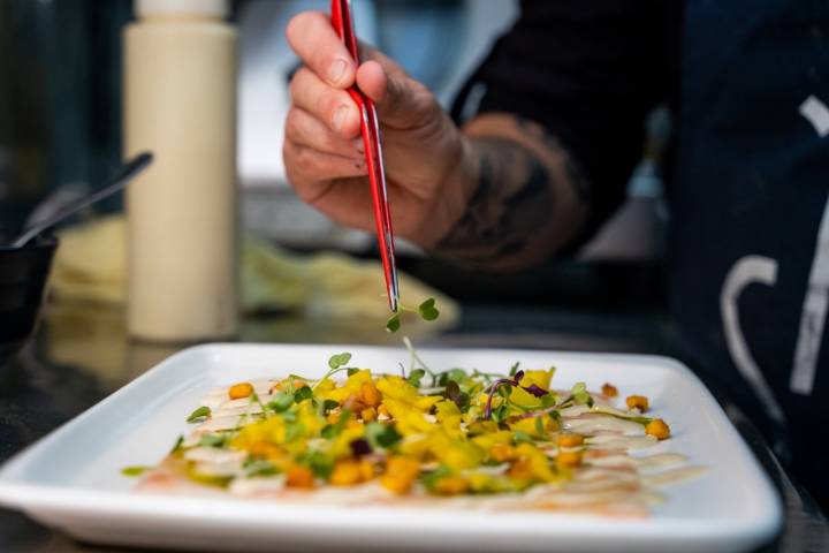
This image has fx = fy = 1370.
**Question:** Estimate, in the real 3D scene, the distance from the green sprout @ <419, 310> to the metal spoon @ <89, 197>.
**Answer:** I'd say 210 mm.

**Question:** What's the depth to the green sprout @ <419, 310>?
**Answer:** About 669 mm.

